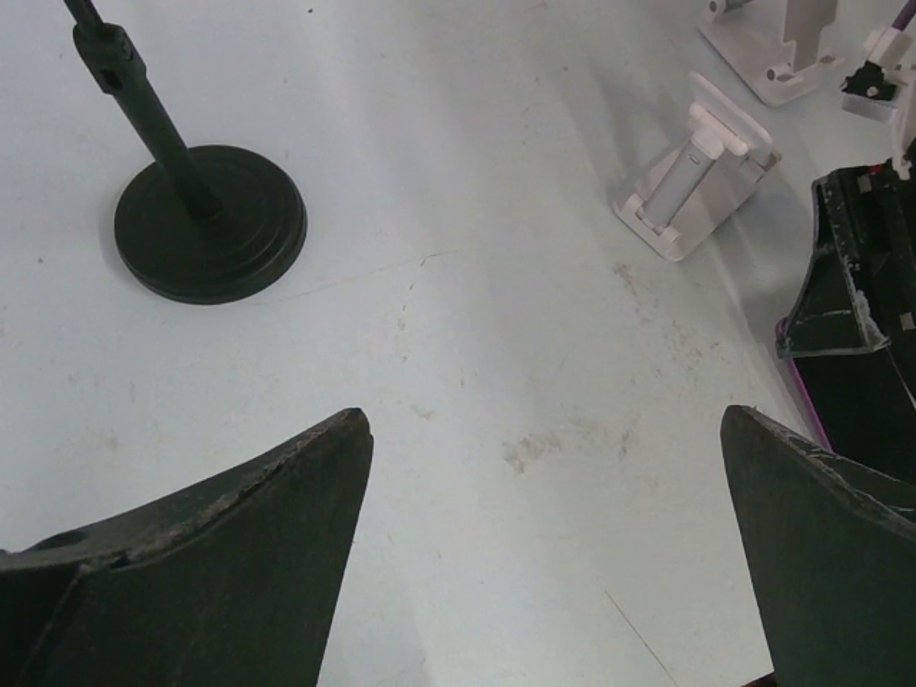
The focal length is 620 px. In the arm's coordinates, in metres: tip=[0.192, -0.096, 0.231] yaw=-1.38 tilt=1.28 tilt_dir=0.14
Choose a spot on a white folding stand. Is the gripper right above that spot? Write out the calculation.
White folding stand: pixel (677, 203)
Going straight down, the gripper lands at: (487, 524)
Gap right in the image ~ 0.119 m
Gap up in the image ~ 0.204 m
Image right, in the arm's axes = (cos(yaw), sin(yaw)) = (cos(-1.38), sin(-1.38)) = (0.190, -0.982)
Image up, in the arm's axes = (-sin(yaw), cos(yaw)) = (0.982, 0.190)
Move = gap right * image right + gap up * image up = 0.119 * (0.190, -0.982) + 0.204 * (0.982, 0.190) = (0.223, -0.078) m
New position = tip + move = (0.192, -0.096) + (0.223, -0.078) = (0.415, -0.174) m
Distance to move = sqrt(0.223**2 + (-0.078)**2) = 0.236 m
Lined up (within 0.02 m)? 0.236 >= 0.02, so no
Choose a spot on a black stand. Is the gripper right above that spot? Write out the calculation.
Black stand: pixel (209, 211)
Going straight down, the gripper lands at: (487, 524)
Gap right in the image ~ -0.180 m
Gap up in the image ~ 0.182 m
Image right, in the arm's axes = (cos(yaw), sin(yaw)) = (cos(-1.38), sin(-1.38)) = (0.190, -0.982)
Image up, in the arm's axes = (-sin(yaw), cos(yaw)) = (0.982, 0.190)
Move = gap right * image right + gap up * image up = -0.180 * (0.190, -0.982) + 0.182 * (0.982, 0.190) = (0.145, 0.211) m
New position = tip + move = (0.192, -0.096) + (0.145, 0.211) = (0.337, 0.115) m
Distance to move = sqrt(0.145**2 + 0.211**2) = 0.256 m
Lined up (within 0.02 m)? 0.256 >= 0.02, so no
